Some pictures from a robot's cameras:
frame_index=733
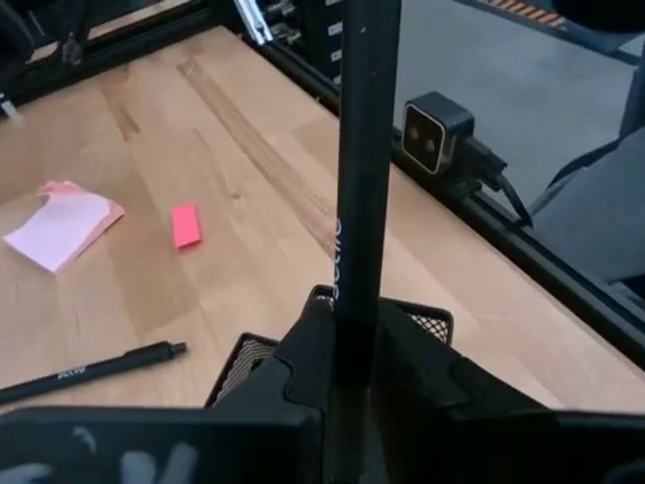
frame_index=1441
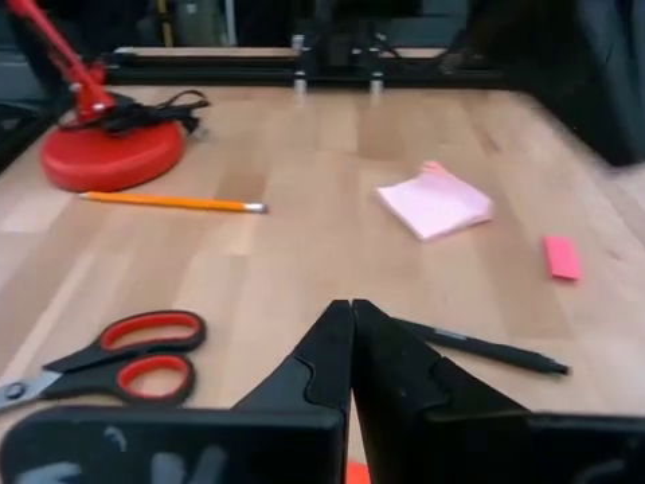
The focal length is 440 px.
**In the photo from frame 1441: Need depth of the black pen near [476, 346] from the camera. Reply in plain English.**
It's about 28.7 cm away.

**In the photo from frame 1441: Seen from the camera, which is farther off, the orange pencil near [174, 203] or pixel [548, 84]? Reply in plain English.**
The orange pencil near [174, 203], it's more distant.

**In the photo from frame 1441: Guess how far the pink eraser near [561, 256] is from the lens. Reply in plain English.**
I'd say 35.8 cm.

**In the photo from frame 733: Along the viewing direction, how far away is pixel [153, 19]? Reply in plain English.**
Maybe 60.6 cm.

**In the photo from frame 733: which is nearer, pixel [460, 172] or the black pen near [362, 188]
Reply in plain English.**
The black pen near [362, 188], I think.

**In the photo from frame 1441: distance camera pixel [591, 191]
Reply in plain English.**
44.2 cm.

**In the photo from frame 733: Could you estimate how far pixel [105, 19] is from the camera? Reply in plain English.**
I'd estimate 59.6 cm.

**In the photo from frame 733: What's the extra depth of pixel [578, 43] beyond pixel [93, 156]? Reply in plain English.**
155.5 cm.

